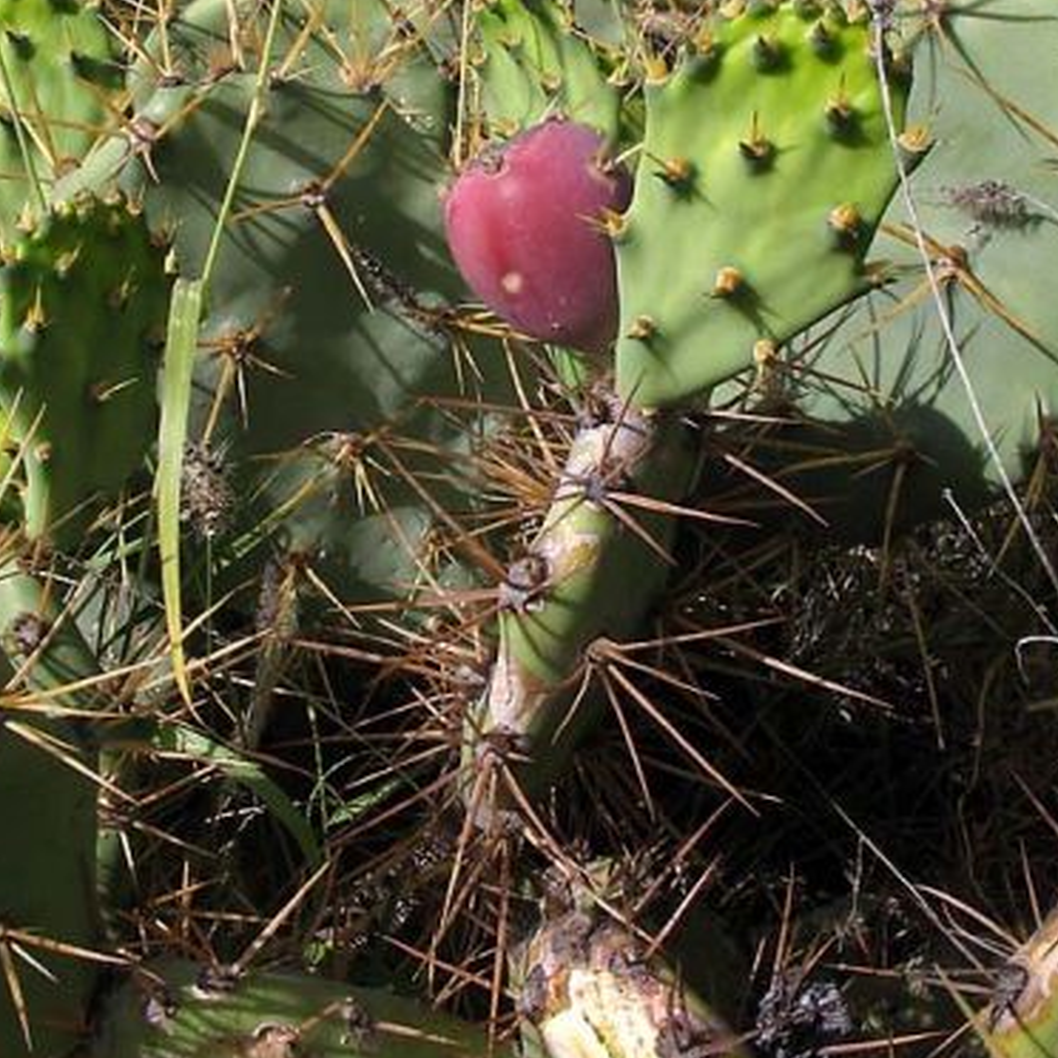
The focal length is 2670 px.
### How much is the distance from the purple prickly pear fruit near (x=541, y=231) to the prickly pear cactus near (x=308, y=263)? [inches] Round it. Format: JSON
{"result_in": 6}

### Could you check if the purple prickly pear fruit near (x=541, y=231) is closer to the camera than 50 in? Format: JSON
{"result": true}

### How far into the scene is the green grass blade near (x=172, y=462), counting from the camera? [inches] Round it. Format: JSON
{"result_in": 29}

### Of point (x=766, y=118) and the prickly pear cactus near (x=308, y=263), which is a longer way from the camera? Format: JSON
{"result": "prickly pear cactus near (x=308, y=263)"}

### How far from the camera would you say the young cactus pad near (x=752, y=191) is? [inches] Round it. Format: JSON
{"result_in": 29}

### am i right that point (x=1050, y=206) is further from camera than point (x=746, y=38)
Format: JSON
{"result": true}

### Guess how far point (x=487, y=720) is from the lens. [inches] Round it. Format: JSON
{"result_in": 31}

